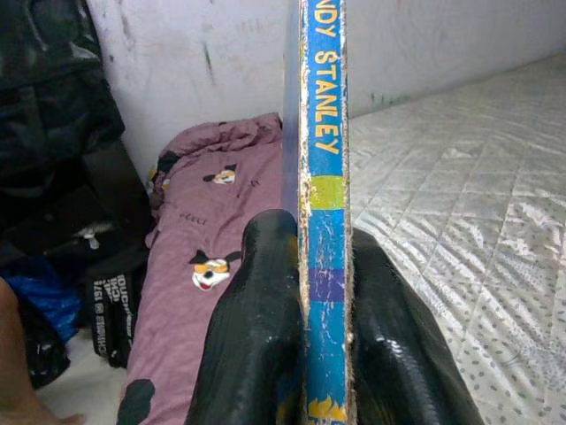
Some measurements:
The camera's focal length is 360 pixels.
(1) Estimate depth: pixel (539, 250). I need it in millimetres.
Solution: 614
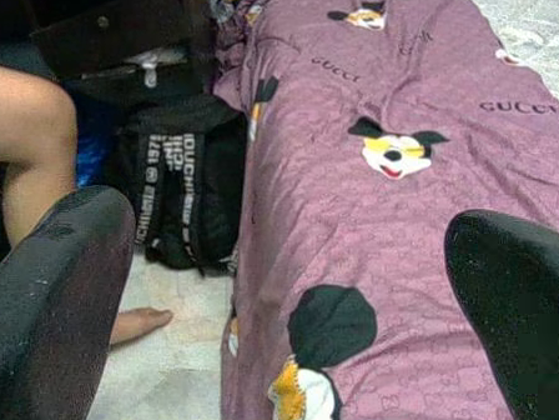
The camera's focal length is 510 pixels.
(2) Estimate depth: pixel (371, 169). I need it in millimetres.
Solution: 690
